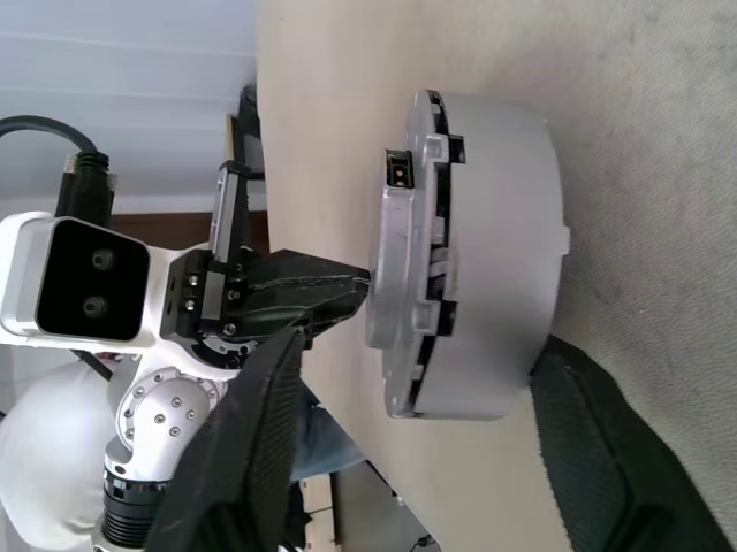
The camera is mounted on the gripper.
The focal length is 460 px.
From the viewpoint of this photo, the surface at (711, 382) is 3.4 in away.
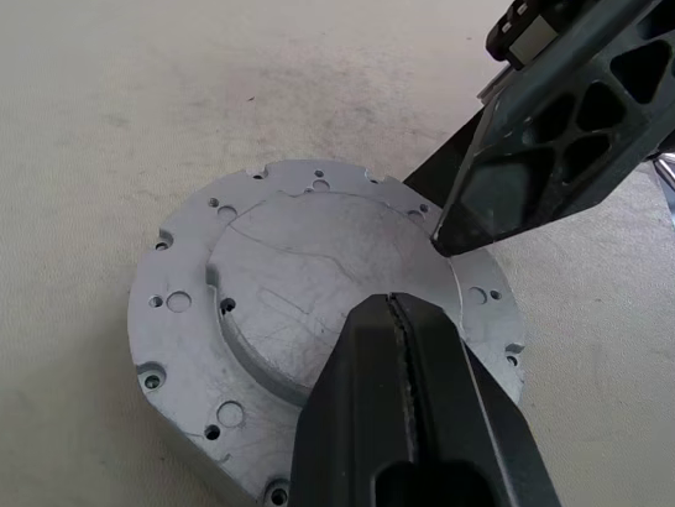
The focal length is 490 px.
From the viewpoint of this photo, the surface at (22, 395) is 5.0 in away.
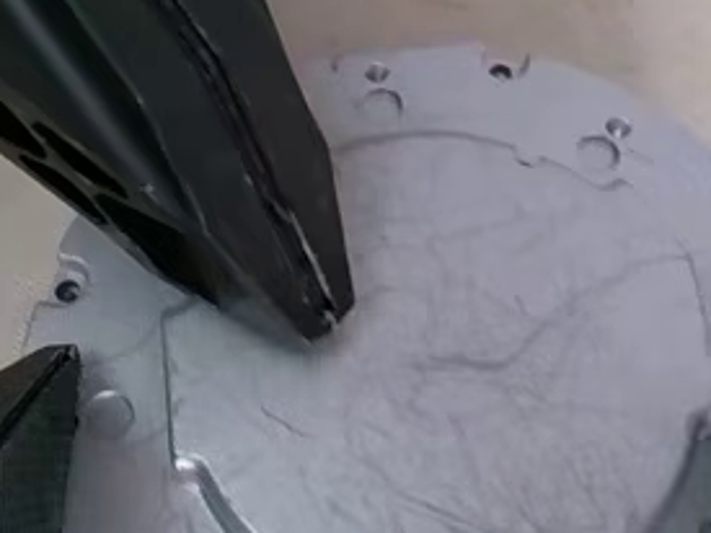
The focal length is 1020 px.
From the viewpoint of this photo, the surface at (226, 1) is 3.6 in away.
